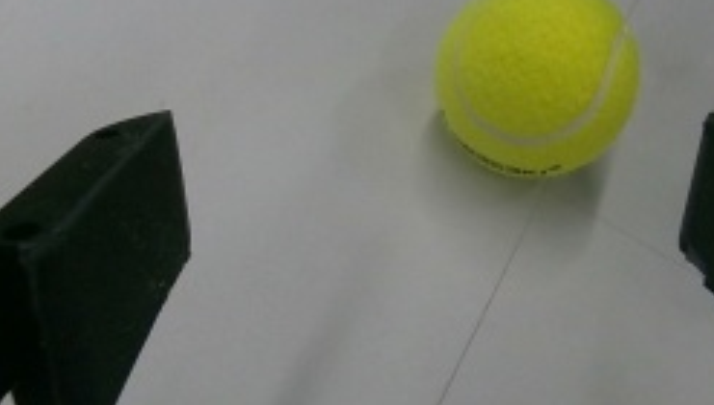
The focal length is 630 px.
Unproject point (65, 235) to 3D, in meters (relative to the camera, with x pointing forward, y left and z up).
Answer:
(0.072, 0.033, -0.004)

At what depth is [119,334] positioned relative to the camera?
0.276ft

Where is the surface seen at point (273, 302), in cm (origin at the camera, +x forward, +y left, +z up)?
(18.7, 2.4, -2.9)

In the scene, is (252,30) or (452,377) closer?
(452,377)

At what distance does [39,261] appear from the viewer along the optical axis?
0.068 meters

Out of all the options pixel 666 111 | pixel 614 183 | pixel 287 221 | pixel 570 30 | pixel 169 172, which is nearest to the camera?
pixel 169 172

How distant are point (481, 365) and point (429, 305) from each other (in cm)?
2.4

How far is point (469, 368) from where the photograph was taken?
0.185 metres

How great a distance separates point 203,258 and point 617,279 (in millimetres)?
137

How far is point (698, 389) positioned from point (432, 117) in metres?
0.130

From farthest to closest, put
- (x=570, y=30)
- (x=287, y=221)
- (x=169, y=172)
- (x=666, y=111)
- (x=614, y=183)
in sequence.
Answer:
(x=666, y=111) > (x=614, y=183) > (x=287, y=221) > (x=570, y=30) > (x=169, y=172)

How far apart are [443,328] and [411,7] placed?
148mm

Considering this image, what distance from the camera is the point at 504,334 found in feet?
0.633

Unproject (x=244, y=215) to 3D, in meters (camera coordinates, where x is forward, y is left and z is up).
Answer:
(0.202, 0.035, -0.004)

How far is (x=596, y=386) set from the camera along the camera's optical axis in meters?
0.188

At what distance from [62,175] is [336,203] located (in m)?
0.131

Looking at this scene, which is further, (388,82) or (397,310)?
(388,82)

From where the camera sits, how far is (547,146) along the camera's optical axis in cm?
18.9

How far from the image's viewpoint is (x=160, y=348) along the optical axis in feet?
0.574

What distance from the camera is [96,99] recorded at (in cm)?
21.9

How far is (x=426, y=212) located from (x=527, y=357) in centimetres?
5.8

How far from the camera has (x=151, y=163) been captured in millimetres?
92

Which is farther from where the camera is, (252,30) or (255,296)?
(252,30)
